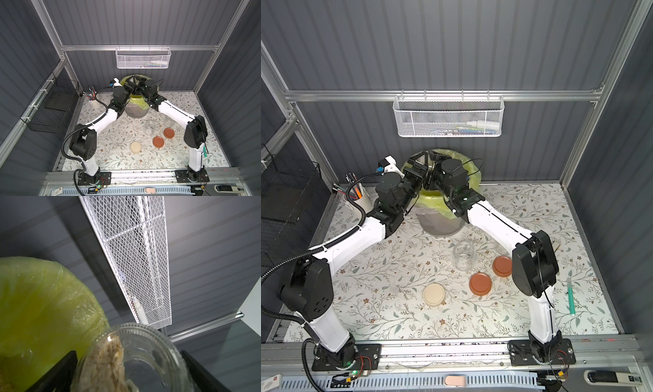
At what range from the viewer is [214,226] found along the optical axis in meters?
0.327

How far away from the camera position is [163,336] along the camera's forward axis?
0.079 metres

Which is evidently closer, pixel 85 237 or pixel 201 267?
pixel 85 237

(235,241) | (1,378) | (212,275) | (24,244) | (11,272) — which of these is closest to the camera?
(11,272)

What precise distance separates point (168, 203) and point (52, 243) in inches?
11.82

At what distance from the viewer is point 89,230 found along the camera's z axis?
0.882ft

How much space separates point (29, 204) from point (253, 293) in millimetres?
927

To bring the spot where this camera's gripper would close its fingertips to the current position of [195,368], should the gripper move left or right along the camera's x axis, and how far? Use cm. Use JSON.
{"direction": "right", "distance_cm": 4.4}

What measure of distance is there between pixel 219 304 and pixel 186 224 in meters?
0.497

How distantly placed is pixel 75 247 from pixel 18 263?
0.216m

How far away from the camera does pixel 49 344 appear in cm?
20.6

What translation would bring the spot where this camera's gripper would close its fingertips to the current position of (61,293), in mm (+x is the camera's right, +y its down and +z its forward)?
(-109, -51, 79)

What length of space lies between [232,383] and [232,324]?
30.9 centimetres

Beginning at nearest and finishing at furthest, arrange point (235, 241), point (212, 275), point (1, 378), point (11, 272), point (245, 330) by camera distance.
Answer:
point (11, 272)
point (1, 378)
point (235, 241)
point (212, 275)
point (245, 330)

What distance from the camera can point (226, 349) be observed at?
0.626m

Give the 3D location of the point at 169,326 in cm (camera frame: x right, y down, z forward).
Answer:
(23.0, 18.1, 65.2)

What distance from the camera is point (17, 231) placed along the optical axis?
0.239 meters

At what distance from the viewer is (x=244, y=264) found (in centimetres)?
45.0

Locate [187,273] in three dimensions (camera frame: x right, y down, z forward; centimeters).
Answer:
(21.4, -7.2, 42.0)

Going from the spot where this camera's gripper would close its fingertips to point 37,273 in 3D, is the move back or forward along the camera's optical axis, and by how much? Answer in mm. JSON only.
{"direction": "forward", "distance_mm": 19}

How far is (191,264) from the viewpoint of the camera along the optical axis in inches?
15.58

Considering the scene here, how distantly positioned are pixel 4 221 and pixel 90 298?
0.241m

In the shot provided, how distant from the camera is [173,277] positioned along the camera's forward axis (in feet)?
1.379

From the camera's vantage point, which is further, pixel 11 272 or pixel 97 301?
pixel 97 301

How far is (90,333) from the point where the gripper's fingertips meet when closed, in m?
0.168

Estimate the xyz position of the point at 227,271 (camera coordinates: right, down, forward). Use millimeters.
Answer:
(388, -86, 453)

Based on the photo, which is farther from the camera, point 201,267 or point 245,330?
point 245,330
